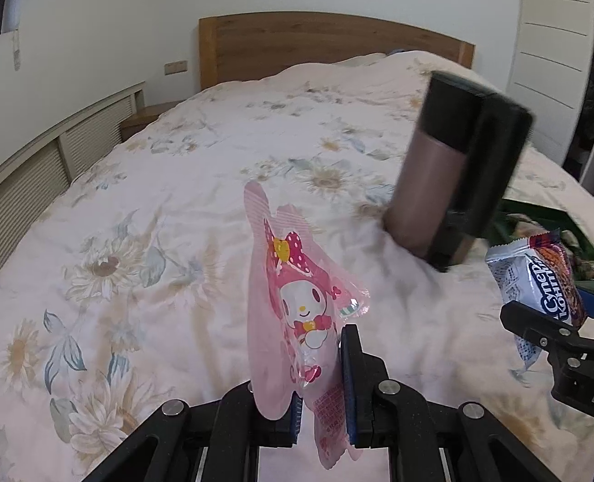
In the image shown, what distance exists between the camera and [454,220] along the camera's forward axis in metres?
0.279

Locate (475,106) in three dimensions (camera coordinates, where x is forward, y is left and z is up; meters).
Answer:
(0.216, -0.175, 0.140)

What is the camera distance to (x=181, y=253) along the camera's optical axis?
1.077 feet

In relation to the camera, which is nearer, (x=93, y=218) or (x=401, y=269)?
(x=401, y=269)

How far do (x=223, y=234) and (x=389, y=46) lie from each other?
5.866ft

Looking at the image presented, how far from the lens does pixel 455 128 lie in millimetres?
245

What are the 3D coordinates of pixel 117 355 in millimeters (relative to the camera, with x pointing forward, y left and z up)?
(216, 178, -106)

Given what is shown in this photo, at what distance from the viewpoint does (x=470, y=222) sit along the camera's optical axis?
0.780 feet

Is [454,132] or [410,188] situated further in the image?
[410,188]

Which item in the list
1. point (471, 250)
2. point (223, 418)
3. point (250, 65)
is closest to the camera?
point (223, 418)

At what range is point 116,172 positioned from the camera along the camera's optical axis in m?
0.544

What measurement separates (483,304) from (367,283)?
0.475 feet

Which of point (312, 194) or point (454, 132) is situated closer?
point (454, 132)

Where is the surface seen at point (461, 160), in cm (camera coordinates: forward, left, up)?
(25.6, -17.4, 9.0)

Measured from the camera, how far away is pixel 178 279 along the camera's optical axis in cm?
29.4

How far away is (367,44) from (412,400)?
1936 mm

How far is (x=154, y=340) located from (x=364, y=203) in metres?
0.351

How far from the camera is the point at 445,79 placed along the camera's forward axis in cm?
23.2

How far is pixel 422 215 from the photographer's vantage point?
0.322 metres

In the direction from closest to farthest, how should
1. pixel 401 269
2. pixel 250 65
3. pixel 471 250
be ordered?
pixel 401 269 → pixel 471 250 → pixel 250 65

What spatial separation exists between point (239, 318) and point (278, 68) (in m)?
1.729

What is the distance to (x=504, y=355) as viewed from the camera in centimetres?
21.6

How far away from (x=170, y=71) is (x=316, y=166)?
1.713m
